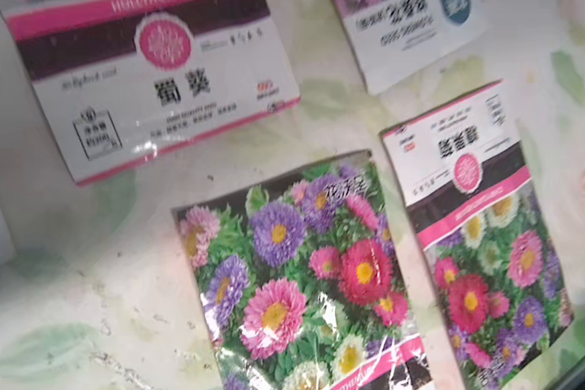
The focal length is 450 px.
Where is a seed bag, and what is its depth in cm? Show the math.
Pixel: (455, 152)
Edges: (441, 106), (527, 363)
Apparent size = sqrt((527 - 441)**2 + (363 - 106)**2) = 271 px
True size ~ 17.2 cm
Distance = focal length * true size / apparent size = 450 * 17.2 / 271 = 28.6 cm
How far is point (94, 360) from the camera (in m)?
0.187
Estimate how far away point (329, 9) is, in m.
0.248
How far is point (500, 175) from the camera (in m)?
0.304
